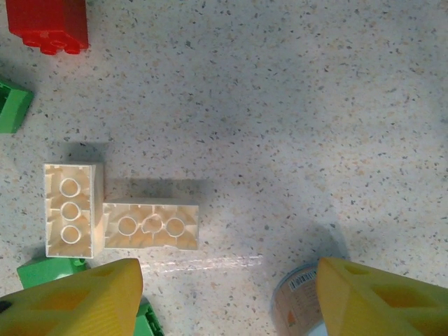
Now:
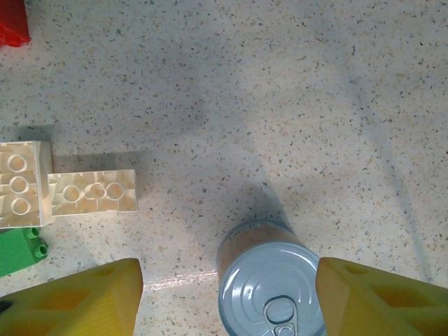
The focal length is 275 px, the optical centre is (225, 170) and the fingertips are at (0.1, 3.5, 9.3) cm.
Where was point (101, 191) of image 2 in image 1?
[158, 224]
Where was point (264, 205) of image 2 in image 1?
[329, 248]
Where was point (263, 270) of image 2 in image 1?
out of view
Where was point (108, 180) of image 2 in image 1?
[167, 213]
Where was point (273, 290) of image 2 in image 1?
out of view
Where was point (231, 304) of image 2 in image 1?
out of view
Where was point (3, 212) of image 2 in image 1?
[51, 238]
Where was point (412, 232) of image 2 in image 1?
out of view
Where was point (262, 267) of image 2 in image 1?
out of view
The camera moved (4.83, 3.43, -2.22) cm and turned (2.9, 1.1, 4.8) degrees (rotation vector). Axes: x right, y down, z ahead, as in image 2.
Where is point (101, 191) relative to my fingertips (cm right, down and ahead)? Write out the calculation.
In image 1: (158, 224)
Lens distortion: small
With the camera's turn undone = (158, 224) rotated by (-2.9, -1.1, -4.8) degrees = (157, 245)
Disparity in x = 157 - 101 = 56 px
Pixels from centre = 157 - 225 = -68 px
Depth = (focal length * move right - pixels from centre * move ahead) / disparity = (275 * 4.83 - (-68) * (-2.22)) / 56 = (1328.25 - 150.96) / 56 = 1177.29 / 56 = 21.0 cm
Right of the camera = (x - centre x) * depth / focal length = (101 - 225) * 21.0 / 275 = -9.5 cm
Down from the camera = (y - centre y) * depth / focal length = (191 - 170) * 21.0 / 275 = 1.6 cm
From the fingertips = (right, down, depth) - fingertips = (-9.5, 1.6, 21.0) - (0.1, 3.5, 9.3) = (-9.6, -1.9, 11.7) cm
If I closed now, would that point be between the fingertips? no
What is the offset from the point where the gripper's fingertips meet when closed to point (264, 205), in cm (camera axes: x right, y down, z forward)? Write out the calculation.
In image 1: (329, 248)
Lens distortion: small
With the camera's turn undone = (329, 248) rotated by (-2.9, -1.1, -4.8) degrees = (331, 254)
Disparity in x = 331 - 264 = 67 px
Pixels from centre = 331 - 225 = 106 px
Depth = (focal length * move right - pixels from centre * move ahead) / disparity = (275 * 4.83 - 106 * (-2.22)) / 67 = (1328.25 - (-235.32)) / 67 = 1563.57 / 67 = 23.3 cm
Right of the camera = (x - centre x) * depth / focal length = (264 - 225) * 23.3 / 275 = 3.3 cm
Down from the camera = (y - centre y) * depth / focal length = (205 - 170) * 23.3 / 275 = 3.0 cm
From the fingertips = (right, down, depth) - fingertips = (3.3, 3.0, 23.3) - (0.1, 3.5, 9.3) = (3.2, -0.5, 14.0) cm
If I closed now, would that point be between the fingertips? no
